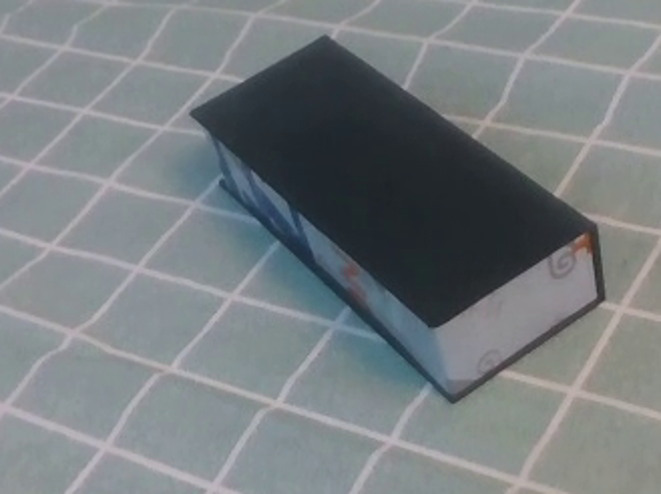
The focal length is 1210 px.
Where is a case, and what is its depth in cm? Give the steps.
Position in the image: (400, 211)
Endpoints: (325, 282), (465, 133)
Size in the image = √((465 − 325)² + (282 − 133)²) = 204 px
True size ≈ 7.6 cm
Depth = focal length × true size / size in the image = 1210 × 7.6 / 204 = 45.1 cm
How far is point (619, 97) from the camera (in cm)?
51.6
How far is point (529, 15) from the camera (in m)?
0.57
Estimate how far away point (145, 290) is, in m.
0.48
